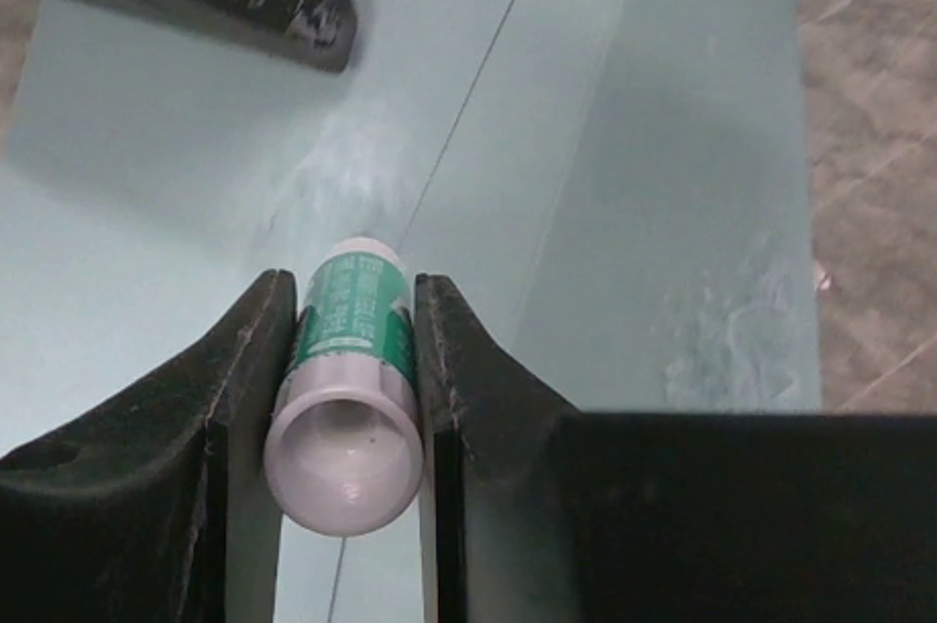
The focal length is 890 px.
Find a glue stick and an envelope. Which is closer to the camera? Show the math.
Glue stick: pixel (345, 420), depth ≈ 11.1 cm
Envelope: pixel (548, 137), depth ≈ 18.1 cm
Comparison: 11.1 < 18.1
Answer: glue stick
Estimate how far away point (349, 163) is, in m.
0.180
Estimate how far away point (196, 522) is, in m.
0.075
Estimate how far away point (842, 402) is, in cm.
19.3
